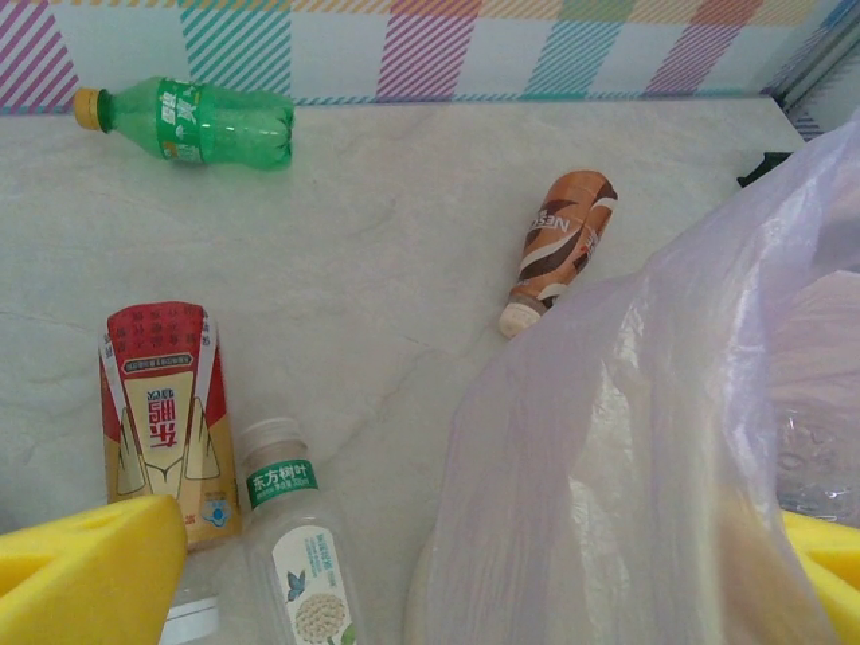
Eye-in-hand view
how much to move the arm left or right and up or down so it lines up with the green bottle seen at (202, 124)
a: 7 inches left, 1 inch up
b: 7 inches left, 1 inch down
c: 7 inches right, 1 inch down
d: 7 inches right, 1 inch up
a: 7 inches left, 1 inch up
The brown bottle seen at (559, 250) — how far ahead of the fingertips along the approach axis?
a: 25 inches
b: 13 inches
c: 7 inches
b: 13 inches
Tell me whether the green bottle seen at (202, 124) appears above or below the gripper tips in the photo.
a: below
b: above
b: above
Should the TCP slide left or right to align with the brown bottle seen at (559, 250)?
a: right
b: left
a: right
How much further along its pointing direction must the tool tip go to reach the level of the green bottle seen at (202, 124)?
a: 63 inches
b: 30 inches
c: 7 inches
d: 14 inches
d: 14 inches
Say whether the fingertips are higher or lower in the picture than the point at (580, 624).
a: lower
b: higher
b: higher
